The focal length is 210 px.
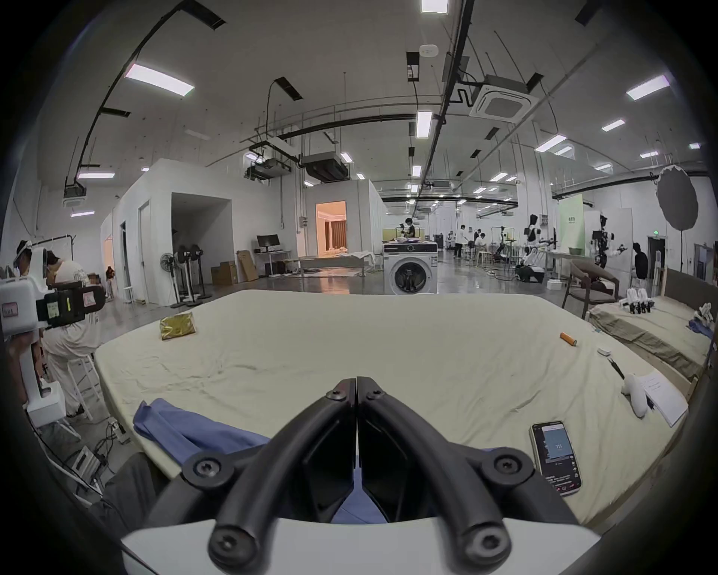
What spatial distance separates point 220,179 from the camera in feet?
14.131

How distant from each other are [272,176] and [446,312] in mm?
7353

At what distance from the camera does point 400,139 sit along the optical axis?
23.515 feet

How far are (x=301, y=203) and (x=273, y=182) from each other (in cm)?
125.0

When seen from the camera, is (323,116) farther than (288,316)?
Yes

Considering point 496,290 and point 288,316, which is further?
point 496,290

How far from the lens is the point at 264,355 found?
22.00 inches

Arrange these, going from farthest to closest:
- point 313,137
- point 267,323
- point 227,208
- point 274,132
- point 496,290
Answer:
point 313,137 > point 274,132 > point 227,208 > point 496,290 > point 267,323

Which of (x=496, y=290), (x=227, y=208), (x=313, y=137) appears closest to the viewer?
(x=496, y=290)

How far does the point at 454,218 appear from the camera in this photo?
297.25 inches

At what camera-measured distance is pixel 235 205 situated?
16.266 feet

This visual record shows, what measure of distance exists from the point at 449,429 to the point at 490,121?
8.844m

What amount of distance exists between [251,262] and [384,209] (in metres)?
5.399

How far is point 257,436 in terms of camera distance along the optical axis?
281 mm

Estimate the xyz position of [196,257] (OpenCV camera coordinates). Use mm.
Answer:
(-3356, -627, 3540)

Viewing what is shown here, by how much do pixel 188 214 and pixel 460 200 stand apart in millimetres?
9602

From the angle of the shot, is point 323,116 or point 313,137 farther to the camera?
point 313,137

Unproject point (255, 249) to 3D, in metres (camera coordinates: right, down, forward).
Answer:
(-3.119, -1.160, 5.854)

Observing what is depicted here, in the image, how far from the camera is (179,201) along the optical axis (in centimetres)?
377.1

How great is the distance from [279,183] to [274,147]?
2.104m

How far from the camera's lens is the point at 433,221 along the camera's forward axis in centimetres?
773.6

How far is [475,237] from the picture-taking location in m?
7.114

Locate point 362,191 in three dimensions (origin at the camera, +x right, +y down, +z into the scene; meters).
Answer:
(0.125, -3.313, 6.796)
